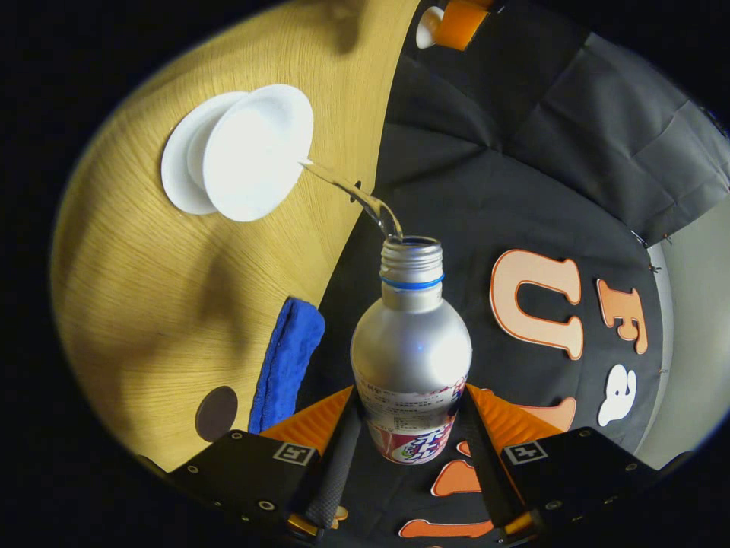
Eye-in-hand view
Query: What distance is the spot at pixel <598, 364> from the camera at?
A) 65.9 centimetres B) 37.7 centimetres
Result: B
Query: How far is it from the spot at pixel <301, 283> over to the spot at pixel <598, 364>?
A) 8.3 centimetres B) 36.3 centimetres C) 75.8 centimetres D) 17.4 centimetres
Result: C
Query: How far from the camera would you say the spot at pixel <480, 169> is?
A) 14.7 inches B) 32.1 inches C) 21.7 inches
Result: C
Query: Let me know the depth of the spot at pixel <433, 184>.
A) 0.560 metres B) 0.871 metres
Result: A
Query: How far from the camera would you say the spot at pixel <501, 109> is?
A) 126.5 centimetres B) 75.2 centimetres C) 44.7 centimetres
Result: C
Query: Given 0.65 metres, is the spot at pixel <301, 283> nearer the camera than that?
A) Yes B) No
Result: A
